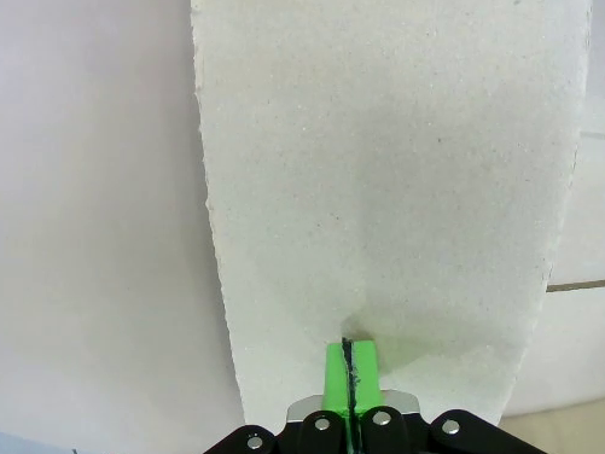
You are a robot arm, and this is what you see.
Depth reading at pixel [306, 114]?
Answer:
0.107 m
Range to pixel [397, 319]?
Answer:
0.133 m
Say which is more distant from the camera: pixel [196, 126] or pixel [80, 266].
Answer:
pixel [80, 266]
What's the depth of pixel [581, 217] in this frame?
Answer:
0.217 m
